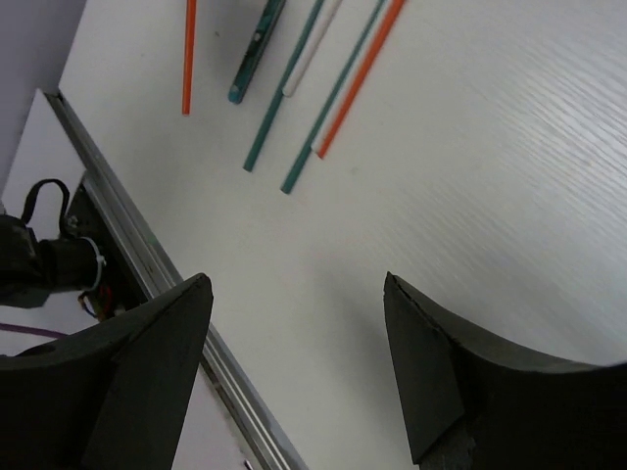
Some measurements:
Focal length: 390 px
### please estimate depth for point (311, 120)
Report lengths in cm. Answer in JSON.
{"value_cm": 29.9}

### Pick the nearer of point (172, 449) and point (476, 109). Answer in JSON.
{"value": "point (172, 449)"}

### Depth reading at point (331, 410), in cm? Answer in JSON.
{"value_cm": 29.7}

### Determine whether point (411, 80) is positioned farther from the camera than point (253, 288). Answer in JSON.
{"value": false}

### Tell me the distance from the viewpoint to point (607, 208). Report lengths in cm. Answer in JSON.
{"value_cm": 19.8}

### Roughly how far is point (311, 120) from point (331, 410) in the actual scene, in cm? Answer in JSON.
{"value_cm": 22.6}

